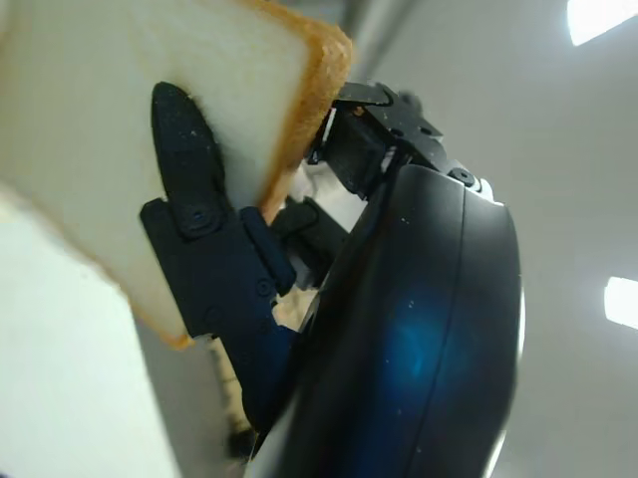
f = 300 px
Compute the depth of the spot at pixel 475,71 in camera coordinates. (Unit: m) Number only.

1.88

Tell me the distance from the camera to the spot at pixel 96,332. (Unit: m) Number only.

0.42

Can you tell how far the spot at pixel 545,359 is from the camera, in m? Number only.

1.95

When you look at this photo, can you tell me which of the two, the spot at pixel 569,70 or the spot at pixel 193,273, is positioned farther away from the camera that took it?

spot at pixel 569,70

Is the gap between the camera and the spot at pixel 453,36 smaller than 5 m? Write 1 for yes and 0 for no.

1

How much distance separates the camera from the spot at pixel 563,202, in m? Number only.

1.67

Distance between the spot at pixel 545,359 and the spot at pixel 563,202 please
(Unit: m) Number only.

1.05

